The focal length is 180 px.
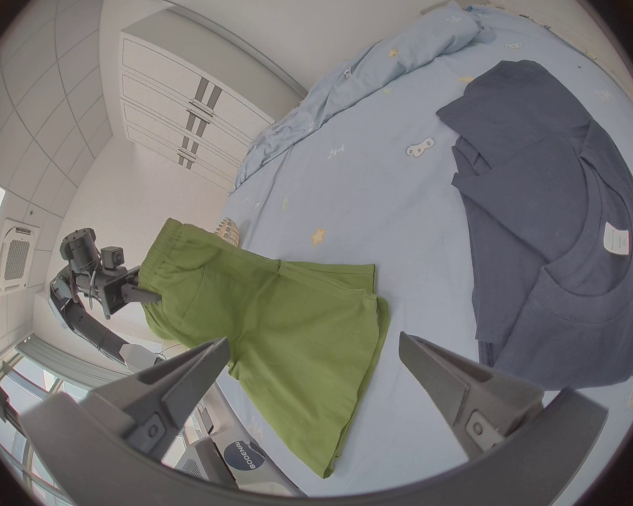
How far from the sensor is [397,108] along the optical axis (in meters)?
0.322

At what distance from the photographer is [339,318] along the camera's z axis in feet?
0.752

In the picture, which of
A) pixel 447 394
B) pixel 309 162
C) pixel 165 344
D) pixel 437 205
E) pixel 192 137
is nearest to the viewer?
pixel 447 394

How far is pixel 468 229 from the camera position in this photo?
16.9cm

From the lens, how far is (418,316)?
0.177m

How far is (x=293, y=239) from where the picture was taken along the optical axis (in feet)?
1.331

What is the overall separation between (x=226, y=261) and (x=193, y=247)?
61mm

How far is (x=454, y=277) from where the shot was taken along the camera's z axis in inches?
6.49

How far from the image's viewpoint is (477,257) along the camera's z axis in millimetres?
153

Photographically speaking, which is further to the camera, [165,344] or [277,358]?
[165,344]

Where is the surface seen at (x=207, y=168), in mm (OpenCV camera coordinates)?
(-1332, -1037, 1914)

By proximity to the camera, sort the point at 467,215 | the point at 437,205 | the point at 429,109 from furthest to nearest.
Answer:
the point at 429,109
the point at 437,205
the point at 467,215

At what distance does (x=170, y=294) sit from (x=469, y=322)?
0.381 metres

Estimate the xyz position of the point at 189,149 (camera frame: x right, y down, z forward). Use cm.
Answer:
(-140.5, -115.0, 158.9)

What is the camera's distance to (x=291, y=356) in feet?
0.817

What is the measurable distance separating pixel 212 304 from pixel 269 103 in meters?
1.500

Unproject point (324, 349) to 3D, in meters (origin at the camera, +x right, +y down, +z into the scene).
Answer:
(0.011, 0.125, 0.221)

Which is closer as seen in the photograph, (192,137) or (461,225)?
(461,225)

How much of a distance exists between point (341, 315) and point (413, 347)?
6.21 inches

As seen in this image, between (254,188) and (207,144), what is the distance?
4.266 ft

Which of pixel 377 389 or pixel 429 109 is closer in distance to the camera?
pixel 377 389

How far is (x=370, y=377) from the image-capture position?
0.601 ft

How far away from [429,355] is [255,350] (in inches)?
12.31
